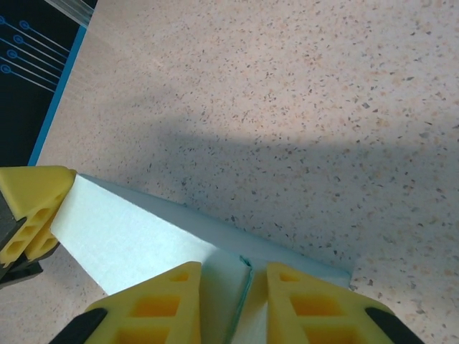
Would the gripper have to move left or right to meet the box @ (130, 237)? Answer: Left
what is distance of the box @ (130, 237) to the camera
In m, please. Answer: 0.126m
